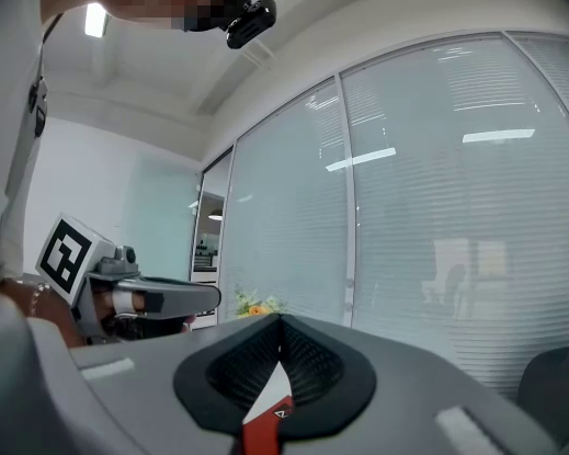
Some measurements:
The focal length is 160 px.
Where along the depth axis is point x=271, y=125, counting from the camera?
A: 1191 mm
B: 5202 mm
C: 2489 mm
D: 570 mm
Answer: A
Where along the depth axis is point x=167, y=264, counting from the camera?
A: 1735 mm
B: 864 mm
C: 1224 mm
Answer: A
Where along the depth axis is point x=323, y=234, counting from the camera?
A: 730 mm
B: 2080 mm
C: 1233 mm
D: 433 mm
Answer: A
